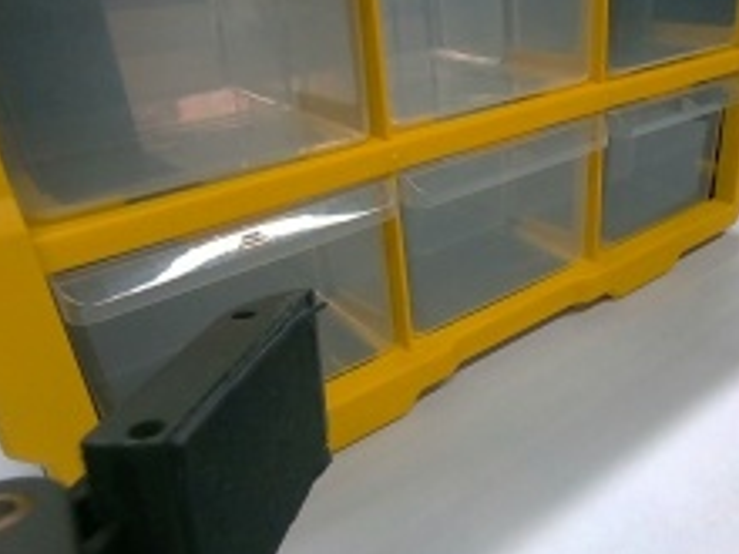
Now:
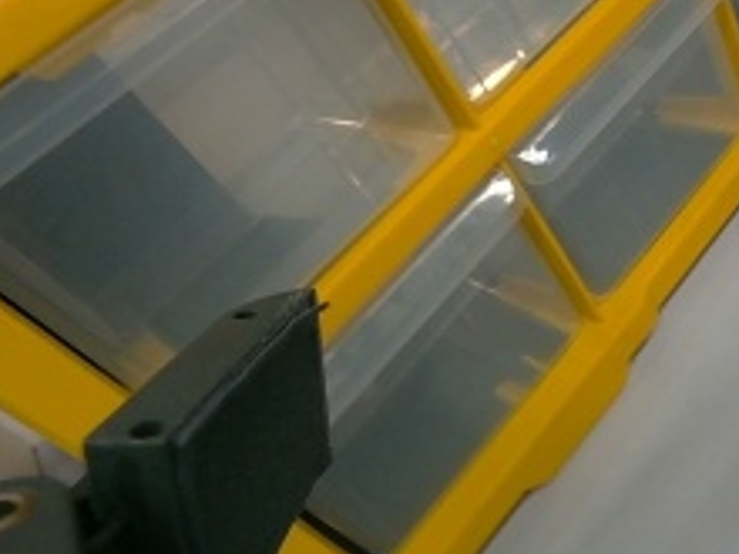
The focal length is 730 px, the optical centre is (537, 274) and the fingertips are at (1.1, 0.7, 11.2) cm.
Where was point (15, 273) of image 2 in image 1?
out of view
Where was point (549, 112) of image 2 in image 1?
[445, 156]
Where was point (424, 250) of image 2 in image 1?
[294, 209]
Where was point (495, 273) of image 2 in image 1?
[333, 285]
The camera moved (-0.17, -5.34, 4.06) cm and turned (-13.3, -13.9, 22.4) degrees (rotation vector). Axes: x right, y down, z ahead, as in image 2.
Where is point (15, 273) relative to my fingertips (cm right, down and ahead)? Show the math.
Same point in image 1: out of view, so can't triangulate
Depth ~ 15.7 cm
Right of the camera ~ -11.4 cm
Down from the camera ~ 0.0 cm
From the fingertips = (right, down, depth) - fingertips = (-11.4, 0.0, 15.7) - (1.1, 0.7, 11.2) = (-12.5, -0.7, 4.5) cm
Would the fingertips close on that exact spot? no
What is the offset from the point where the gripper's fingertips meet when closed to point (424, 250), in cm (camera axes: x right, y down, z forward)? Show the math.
Same point in image 1: (294, 209)
Lens distortion: small
Corrected for the turn = (294, 209) rotated by (13.3, 13.9, -22.4) degrees = (432, 107)
Disparity in y = 107 - 250 = -143 px
Pixels from centre = 107 - 274 = -167 px
Depth = (focal length * move down - pixels from centre * move ahead) / disparity = (730 * (-5.34) - (-167) * 4.06) / (-143) = (-3898.2 - (-678.02)) / (-143) = -3220.18 / (-143) = 22.5 cm
Right of the camera = (x - centre x) * depth / focal length = (424 - 537) * 22.5 / 730 = -3.5 cm
Down from the camera = (y - centre y) * depth / focal length = (250 - 274) * 22.5 / 730 = -0.7 cm
From the fingertips = (right, down, depth) - fingertips = (-3.5, -0.7, 22.5) - (1.1, 0.7, 11.2) = (-4.6, -1.4, 11.3) cm
Would the fingertips close on that exact spot? no
